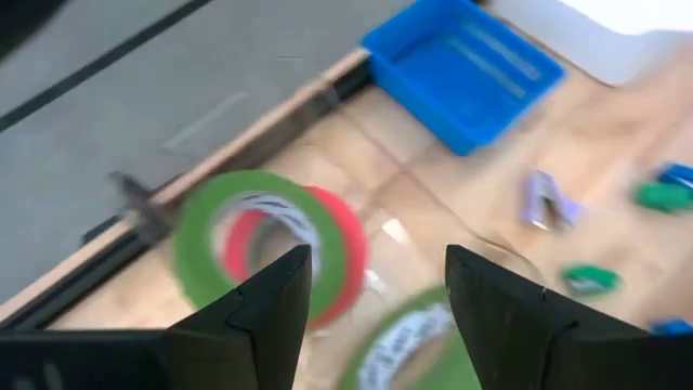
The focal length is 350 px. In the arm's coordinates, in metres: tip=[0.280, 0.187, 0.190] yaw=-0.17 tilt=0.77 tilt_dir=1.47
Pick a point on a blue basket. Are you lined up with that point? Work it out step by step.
Blue basket: pixel (466, 74)
Spot straight below the gripper: (377, 319)
Offset right in the picture ~ 0.103 m
Offset up in the picture ~ 0.246 m
Picture right, in the arm's axes = (cos(yaw), sin(yaw)) = (cos(-0.17), sin(-0.17)) = (0.986, -0.169)
Picture up, in the arm's axes = (-sin(yaw), cos(yaw)) = (0.169, 0.986)
Move = offset right * picture right + offset up * picture up = 0.103 * (0.986, -0.169) + 0.246 * (0.169, 0.986) = (0.143, 0.225) m
Goal = tip + move = (0.280, 0.187) + (0.143, 0.225) = (0.423, 0.412) m
Length of the move = sqrt(0.143**2 + 0.225**2) = 0.267 m
Lined up (within 0.02 m)? 0.267 >= 0.02, so no
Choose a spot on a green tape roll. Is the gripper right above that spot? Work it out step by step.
Green tape roll: pixel (234, 187)
Spot straight below the gripper: (377, 319)
Offset right in the picture ~ -0.099 m
Offset up in the picture ~ 0.082 m
Picture right, in the arm's axes = (cos(yaw), sin(yaw)) = (cos(-0.17), sin(-0.17)) = (0.986, -0.169)
Picture up, in the arm's axes = (-sin(yaw), cos(yaw)) = (0.169, 0.986)
Move = offset right * picture right + offset up * picture up = -0.099 * (0.986, -0.169) + 0.082 * (0.169, 0.986) = (-0.084, 0.098) m
Goal = tip + move = (0.280, 0.187) + (-0.084, 0.098) = (0.196, 0.285) m
Length of the move = sqrt((-0.084)**2 + 0.098**2) = 0.129 m
Lined up (within 0.02 m)? 0.129 >= 0.02, so no
